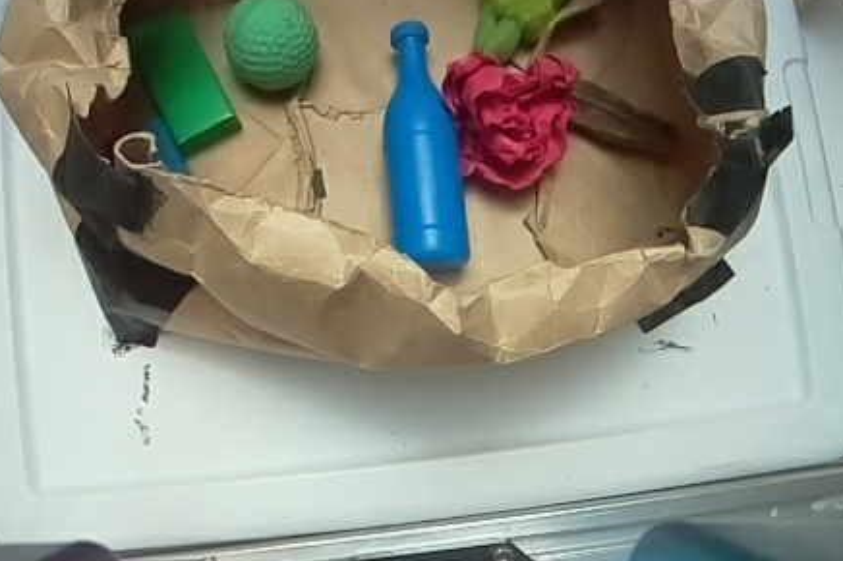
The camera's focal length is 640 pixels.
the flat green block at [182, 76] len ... 6.7 centimeters
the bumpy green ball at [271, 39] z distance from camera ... 26.8 centimeters
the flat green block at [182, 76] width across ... 3.1 centimeters
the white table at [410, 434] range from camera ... 28.2 centimeters
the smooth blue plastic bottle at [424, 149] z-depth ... 26.7 centimeters
